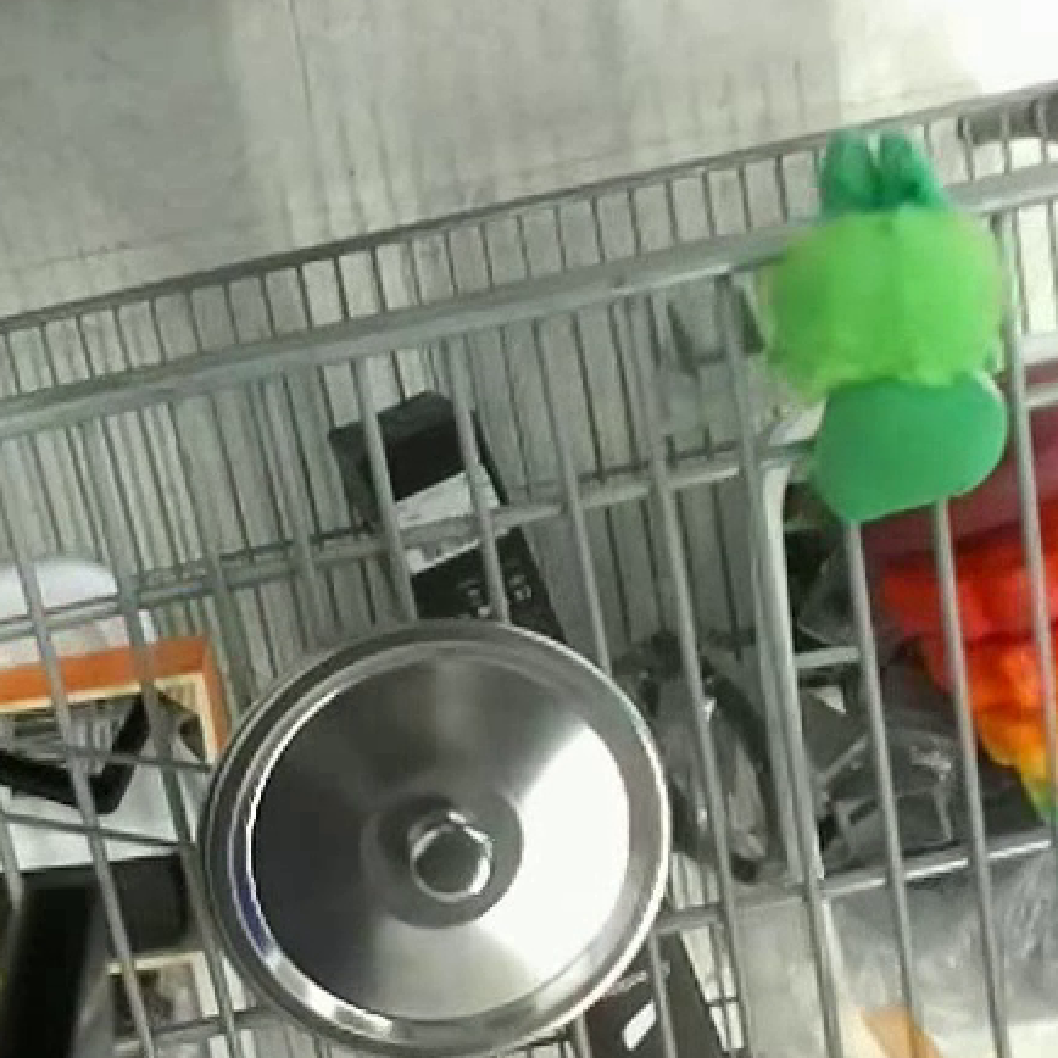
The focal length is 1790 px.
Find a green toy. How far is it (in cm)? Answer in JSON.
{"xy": [893, 337], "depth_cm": 35.2}
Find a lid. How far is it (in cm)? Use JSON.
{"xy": [342, 876], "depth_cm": 38.5}
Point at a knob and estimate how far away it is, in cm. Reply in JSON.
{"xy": [452, 854], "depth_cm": 38.4}
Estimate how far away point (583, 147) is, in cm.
103.0
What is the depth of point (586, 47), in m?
1.016
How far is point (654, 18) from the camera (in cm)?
101.3
